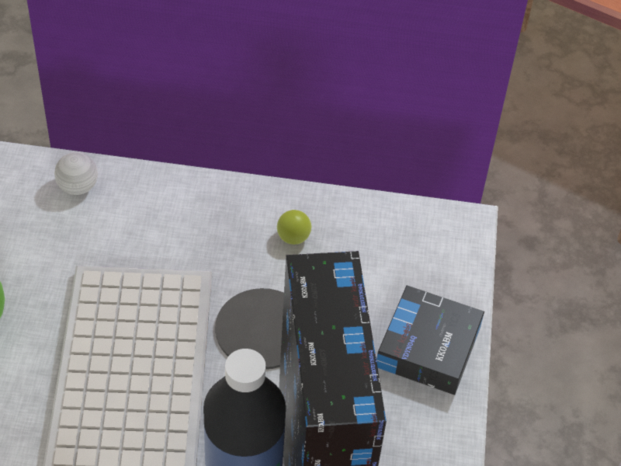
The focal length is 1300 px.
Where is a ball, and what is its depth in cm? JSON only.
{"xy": [76, 173], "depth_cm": 128.1}
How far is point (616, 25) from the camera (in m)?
1.88
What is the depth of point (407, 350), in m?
1.18
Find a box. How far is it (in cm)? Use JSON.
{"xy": [429, 339], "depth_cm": 118.9}
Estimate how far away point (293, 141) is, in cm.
163.3
